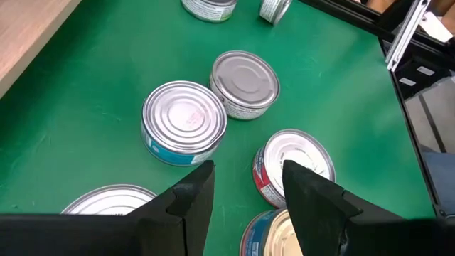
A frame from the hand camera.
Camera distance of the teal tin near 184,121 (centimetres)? 21.8 cm
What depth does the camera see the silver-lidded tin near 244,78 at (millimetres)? 275 mm
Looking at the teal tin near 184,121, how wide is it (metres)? 0.078 m
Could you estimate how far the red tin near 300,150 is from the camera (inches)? 9.7 in
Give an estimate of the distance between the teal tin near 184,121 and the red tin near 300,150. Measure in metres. 0.125 m
